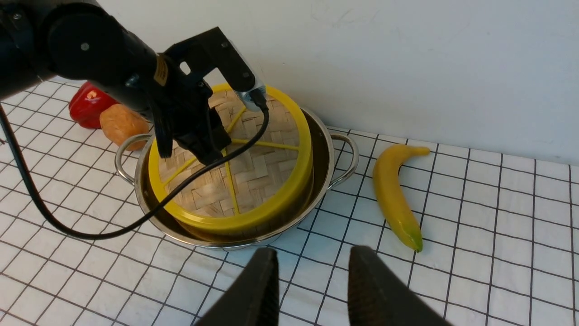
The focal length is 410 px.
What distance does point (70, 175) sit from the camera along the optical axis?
674 millimetres

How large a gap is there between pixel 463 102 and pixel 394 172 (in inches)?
5.56

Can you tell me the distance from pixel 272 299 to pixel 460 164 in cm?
59.4

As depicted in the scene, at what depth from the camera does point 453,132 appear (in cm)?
64.3

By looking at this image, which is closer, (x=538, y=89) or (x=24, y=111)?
(x=538, y=89)

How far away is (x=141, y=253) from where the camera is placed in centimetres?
57.8

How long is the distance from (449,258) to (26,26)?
51.1 cm

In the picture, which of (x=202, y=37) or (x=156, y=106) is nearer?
(x=156, y=106)

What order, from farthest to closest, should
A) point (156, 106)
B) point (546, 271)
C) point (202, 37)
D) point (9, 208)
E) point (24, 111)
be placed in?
point (24, 111) > point (9, 208) > point (546, 271) > point (202, 37) > point (156, 106)

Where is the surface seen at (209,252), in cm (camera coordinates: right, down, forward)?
(-12.4, 11.5, 57.1)

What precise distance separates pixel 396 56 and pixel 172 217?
373mm

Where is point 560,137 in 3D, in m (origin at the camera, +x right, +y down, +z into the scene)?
(0.378, -0.047, 0.593)

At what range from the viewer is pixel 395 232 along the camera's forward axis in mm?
558

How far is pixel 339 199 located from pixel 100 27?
0.402 m

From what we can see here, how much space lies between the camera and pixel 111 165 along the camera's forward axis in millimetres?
682

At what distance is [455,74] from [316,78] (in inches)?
7.95

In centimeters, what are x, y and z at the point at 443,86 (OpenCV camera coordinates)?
(20.7, -11.9, 58.5)

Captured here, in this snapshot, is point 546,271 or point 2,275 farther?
point 2,275

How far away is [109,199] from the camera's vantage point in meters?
0.640

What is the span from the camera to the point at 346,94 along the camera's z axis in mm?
649

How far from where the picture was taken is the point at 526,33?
493 mm

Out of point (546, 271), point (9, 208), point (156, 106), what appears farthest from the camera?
point (9, 208)

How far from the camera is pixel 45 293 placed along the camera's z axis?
0.550 meters
